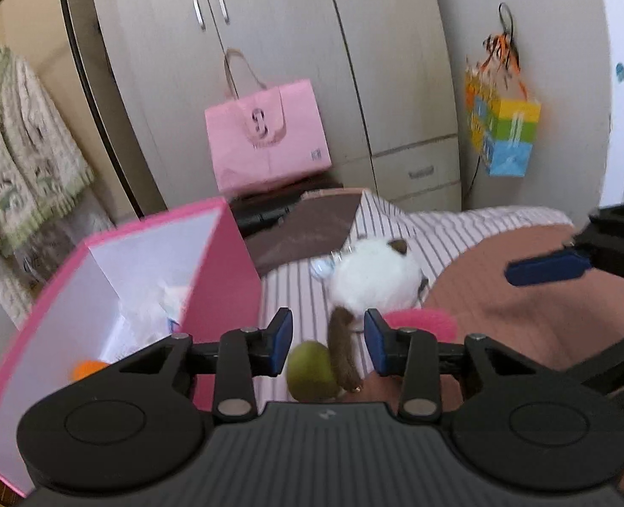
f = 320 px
The nearer to the camera, of the striped bedcover @ [296, 285] and the spot at pixel [328, 240], is the striped bedcover @ [296, 285].
The spot at pixel [473, 299] is at a depth of 10.2 inches.
The 3D distance between the striped bedcover @ [296, 285] and the spot at pixel [98, 73] comes to 45.4 inches.
The photo places the spot at pixel [85, 188] at a depth of 36.5 inches.
Of the pair the spot at pixel [530, 245] and the spot at pixel [74, 91], the one farther out is the spot at pixel [74, 91].
